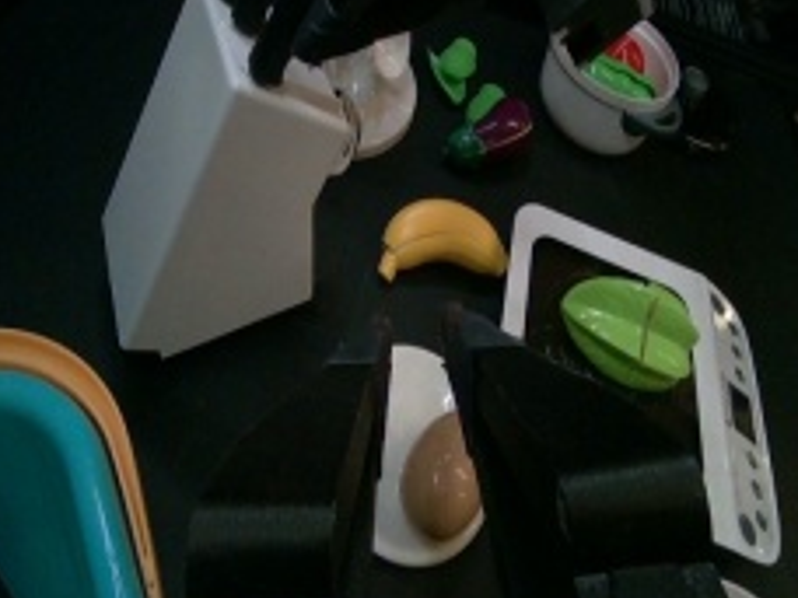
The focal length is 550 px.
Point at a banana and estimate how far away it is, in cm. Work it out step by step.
Pixel: (425, 232)
Endpoints: (384, 242), (496, 235)
Apparent size = √((496 - 384)² + (242 - 235)²) = 112 px
Real size ≈ 7.8 cm
Distance = focal length · real size / apparent size = 550 · 7.8 / 112 = 38.3 cm
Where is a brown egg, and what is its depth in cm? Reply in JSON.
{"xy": [439, 484], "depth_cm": 26.9}
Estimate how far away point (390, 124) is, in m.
0.423
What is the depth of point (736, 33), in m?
0.597
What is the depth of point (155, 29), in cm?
44.5
